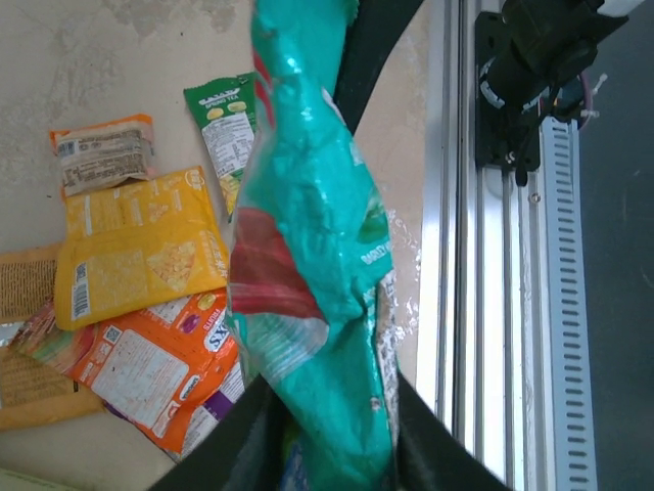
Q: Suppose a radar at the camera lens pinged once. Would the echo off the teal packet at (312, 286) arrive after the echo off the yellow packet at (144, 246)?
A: no
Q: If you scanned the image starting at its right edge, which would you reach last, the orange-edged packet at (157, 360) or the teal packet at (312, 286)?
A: the orange-edged packet
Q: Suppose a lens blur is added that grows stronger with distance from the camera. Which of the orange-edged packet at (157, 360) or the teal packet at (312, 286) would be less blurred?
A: the teal packet
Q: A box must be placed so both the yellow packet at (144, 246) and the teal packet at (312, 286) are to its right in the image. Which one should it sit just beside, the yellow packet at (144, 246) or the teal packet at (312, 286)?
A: the yellow packet
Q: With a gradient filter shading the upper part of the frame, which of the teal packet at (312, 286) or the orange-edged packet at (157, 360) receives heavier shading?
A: the teal packet
